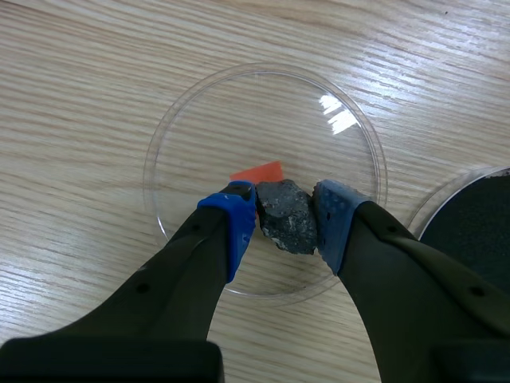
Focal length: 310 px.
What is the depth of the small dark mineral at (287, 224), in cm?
13.8
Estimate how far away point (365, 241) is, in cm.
10.6
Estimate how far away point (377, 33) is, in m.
0.129
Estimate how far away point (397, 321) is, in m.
0.091
